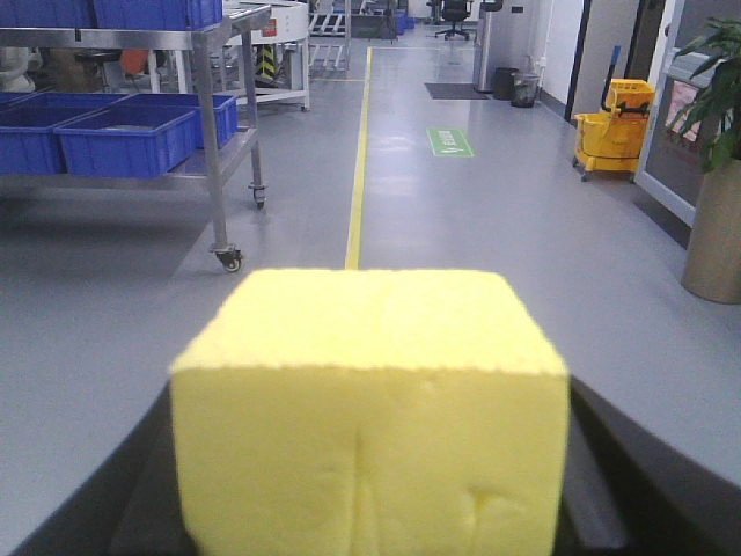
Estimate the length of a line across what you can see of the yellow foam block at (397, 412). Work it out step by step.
Real span ~ 5.3 cm
Edges: (174, 412), (566, 412)
Span in pixels = 566 - 174 = 392 px
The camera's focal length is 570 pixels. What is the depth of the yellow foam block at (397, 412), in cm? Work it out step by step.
Distance from the camera = focal length * real span / span in pixels = 570 * 5.3 / 392 = 7.7 cm
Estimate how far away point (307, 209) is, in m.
2.771
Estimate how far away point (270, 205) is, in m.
2.807
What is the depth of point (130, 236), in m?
2.449
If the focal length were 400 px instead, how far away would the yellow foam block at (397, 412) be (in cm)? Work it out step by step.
Distance from the camera = focal length * real span / span in pixels = 400 * 5.3 / 392 = 5.4 cm
